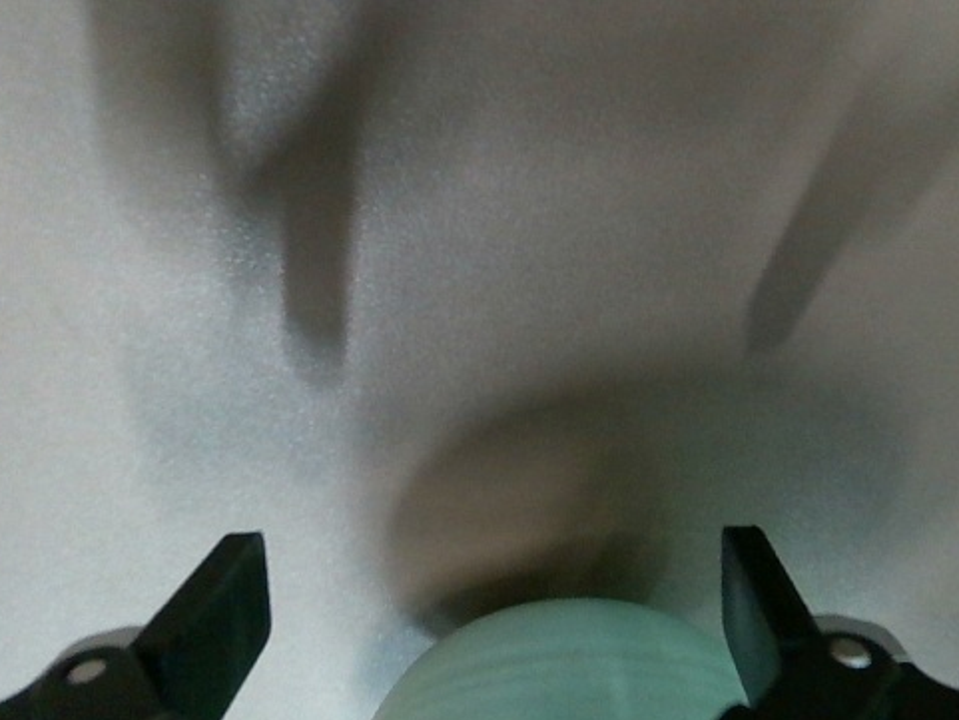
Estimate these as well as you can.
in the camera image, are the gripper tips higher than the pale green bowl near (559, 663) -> yes
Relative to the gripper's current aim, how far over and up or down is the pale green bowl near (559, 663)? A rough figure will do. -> right: 1 centimetre and down: 3 centimetres
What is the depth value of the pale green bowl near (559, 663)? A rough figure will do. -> 17 centimetres
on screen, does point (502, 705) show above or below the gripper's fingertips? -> below
